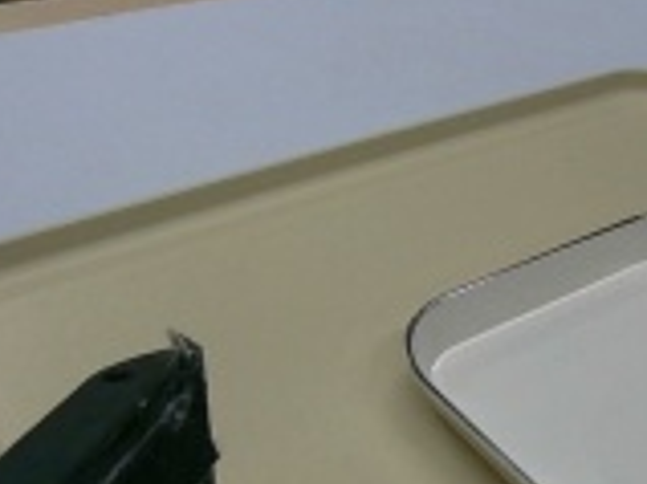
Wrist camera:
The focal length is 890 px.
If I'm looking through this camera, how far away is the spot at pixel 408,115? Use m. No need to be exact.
0.45m
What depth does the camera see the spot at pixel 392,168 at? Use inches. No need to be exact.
16in
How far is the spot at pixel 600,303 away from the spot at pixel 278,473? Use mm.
143mm
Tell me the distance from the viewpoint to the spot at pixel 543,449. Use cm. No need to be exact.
26cm
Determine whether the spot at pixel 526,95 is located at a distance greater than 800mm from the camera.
Nope
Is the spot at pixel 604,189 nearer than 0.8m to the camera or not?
Yep
